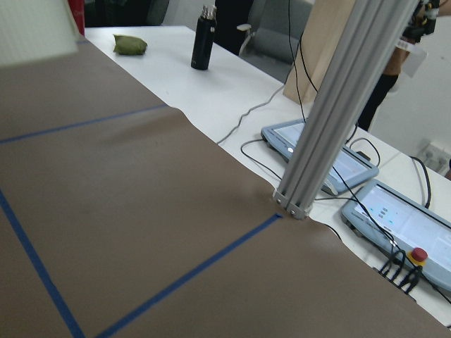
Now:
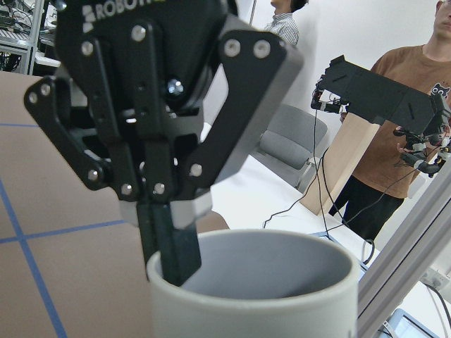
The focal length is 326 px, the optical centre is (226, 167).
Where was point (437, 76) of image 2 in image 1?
out of view
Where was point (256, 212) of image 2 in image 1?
[233, 108]
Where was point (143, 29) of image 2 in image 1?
out of view
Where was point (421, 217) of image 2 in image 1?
[343, 64]
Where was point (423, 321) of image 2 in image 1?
[400, 188]
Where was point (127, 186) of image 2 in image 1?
out of view
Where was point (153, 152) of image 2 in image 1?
out of view
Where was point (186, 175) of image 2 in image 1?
out of view
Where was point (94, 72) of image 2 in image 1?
out of view
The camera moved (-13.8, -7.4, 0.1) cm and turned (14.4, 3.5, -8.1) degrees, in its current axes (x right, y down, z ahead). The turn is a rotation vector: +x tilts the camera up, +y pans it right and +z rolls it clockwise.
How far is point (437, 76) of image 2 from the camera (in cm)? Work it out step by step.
In image 1: out of view, so can't triangulate
Estimated depth ≈ 139.5 cm
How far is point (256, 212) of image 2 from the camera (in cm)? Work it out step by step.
In image 1: (233, 108)
Lens distortion: small
With the camera's turn undone = (233, 108) rotated by (-14.4, -3.5, 8.1) degrees = (215, 191)
Shift in x = 215 − 256 = -41 px
Pixels from centre = 215 − 226 = -11 px
Depth = (focal length × move right − pixels from centre × move ahead) / shift = (326 × (-13.8) − (-11) × 0.1) / (-41) = (-4498.8 − (-1.1)) / (-41) = -4497.7 / (-41) = 109.7 cm
